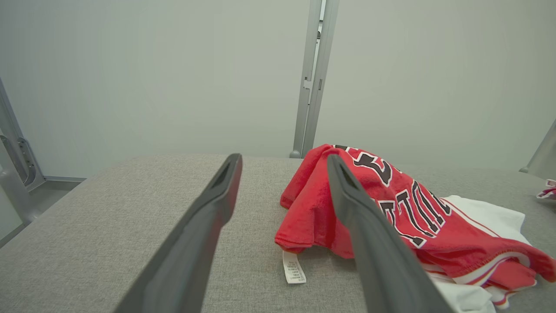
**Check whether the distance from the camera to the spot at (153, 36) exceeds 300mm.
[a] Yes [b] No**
a

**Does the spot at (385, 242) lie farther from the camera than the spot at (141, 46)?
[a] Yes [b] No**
b

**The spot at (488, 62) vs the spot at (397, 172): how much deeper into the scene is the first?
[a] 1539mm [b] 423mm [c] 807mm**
b

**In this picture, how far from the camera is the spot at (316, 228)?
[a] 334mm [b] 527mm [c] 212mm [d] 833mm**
c

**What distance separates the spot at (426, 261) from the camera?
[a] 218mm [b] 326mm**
a

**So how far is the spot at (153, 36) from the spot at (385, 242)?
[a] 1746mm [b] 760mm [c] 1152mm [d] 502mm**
b

